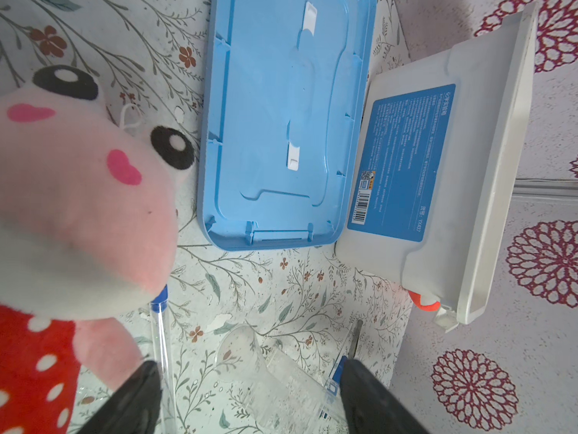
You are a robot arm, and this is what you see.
- How far does the arm still need to advance before the fingertips are even with the blue lid near (x=289, y=50)?
- 257 millimeters in the pointing direction.
- How far to the left or right of where the gripper is pointing is the blue lid near (x=289, y=50)?
- It comes to 42 millimeters right.
- Sideways distance, fingertips to the pink plush near (x=42, y=197)?
- 77 millimeters left, more or less.
- For alignment with the blue printed label near (x=409, y=118), how should the TCP move across and up or down in its own frame?
- Shift it 211 millimeters right and 57 millimeters up.
- Vertically, in the gripper's view, how far is the pink plush near (x=42, y=197) from the jaws' center line?
- I'd say 55 millimeters up.
- The blue printed label near (x=409, y=118) — how far ahead of the fingertips along the approach axis?
- 298 millimeters ahead.
